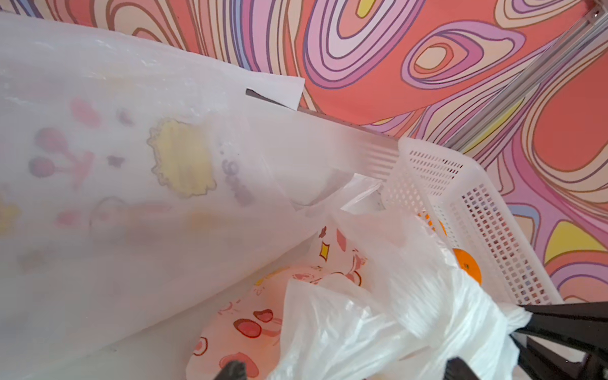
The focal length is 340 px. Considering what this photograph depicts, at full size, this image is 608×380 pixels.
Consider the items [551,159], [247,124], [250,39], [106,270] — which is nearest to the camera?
[106,270]

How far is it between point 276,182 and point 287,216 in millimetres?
53

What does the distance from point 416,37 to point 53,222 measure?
23.27 inches

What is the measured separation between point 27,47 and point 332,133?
0.43 metres

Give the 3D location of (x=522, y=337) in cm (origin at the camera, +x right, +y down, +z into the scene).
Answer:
(14.4, 9.1, 20.9)

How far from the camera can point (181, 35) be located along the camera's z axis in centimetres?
51.9

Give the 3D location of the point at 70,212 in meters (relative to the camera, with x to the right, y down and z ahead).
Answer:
(-0.208, 0.018, 0.335)

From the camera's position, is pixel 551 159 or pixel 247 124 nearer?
pixel 247 124

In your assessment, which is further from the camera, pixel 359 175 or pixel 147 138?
pixel 359 175

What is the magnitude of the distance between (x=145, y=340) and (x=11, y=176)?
17.8 cm

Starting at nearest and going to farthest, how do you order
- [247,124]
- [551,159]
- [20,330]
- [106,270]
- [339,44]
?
1. [20,330]
2. [106,270]
3. [247,124]
4. [339,44]
5. [551,159]

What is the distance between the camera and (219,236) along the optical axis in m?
0.40

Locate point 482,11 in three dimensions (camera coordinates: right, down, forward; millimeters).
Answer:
(334, -311, 596)

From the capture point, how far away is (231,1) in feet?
1.64

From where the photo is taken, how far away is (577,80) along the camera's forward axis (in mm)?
659

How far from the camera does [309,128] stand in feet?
1.99

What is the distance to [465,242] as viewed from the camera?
0.67 metres

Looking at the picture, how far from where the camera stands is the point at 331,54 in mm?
600

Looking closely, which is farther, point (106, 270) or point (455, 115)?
point (455, 115)

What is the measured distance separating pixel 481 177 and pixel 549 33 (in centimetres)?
32.7

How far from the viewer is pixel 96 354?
285mm

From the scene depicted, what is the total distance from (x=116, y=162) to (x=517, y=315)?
1.287ft

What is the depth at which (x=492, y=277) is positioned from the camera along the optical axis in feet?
2.02
